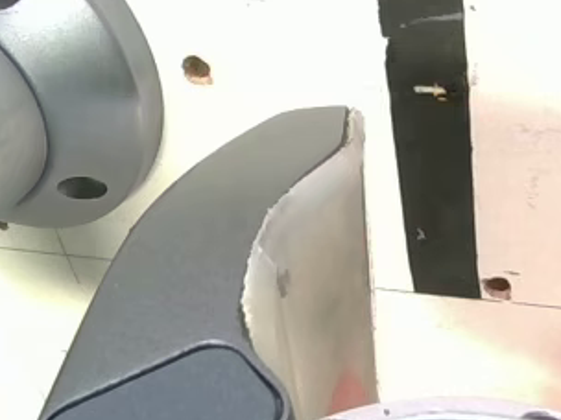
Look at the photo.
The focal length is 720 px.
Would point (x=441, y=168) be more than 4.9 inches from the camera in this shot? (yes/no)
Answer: Yes
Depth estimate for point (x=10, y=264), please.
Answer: Approximately 27.8 centimetres
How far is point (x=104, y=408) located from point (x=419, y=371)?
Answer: Approximately 17.9 centimetres
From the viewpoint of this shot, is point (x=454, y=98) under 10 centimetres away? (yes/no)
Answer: No
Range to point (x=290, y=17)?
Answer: Approximately 17.4 centimetres
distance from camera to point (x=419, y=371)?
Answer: Approximately 23.6 centimetres
